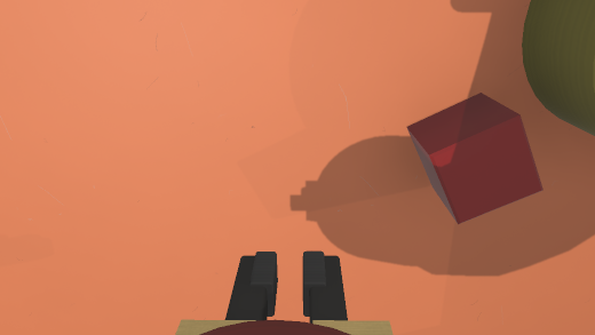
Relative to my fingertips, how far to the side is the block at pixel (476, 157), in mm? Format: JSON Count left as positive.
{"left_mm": -78}
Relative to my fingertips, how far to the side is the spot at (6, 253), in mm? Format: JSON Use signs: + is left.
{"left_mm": 172}
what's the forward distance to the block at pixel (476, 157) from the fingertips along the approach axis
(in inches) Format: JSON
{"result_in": 1.0}
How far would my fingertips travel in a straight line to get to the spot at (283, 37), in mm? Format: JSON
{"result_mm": 104}
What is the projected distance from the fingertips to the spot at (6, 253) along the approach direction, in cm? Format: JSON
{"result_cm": 6.3}
